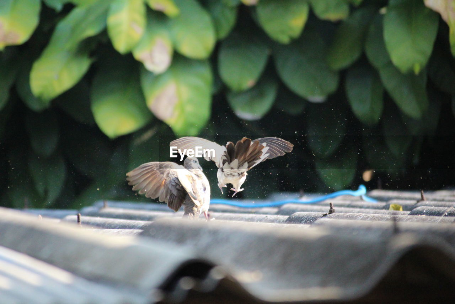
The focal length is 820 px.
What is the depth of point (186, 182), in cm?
163.6
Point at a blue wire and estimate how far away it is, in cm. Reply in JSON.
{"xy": [297, 201], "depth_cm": 191.8}
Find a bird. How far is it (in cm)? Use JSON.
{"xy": [235, 155], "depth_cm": 169.5}
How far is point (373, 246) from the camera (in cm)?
108.2
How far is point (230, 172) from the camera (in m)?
1.735
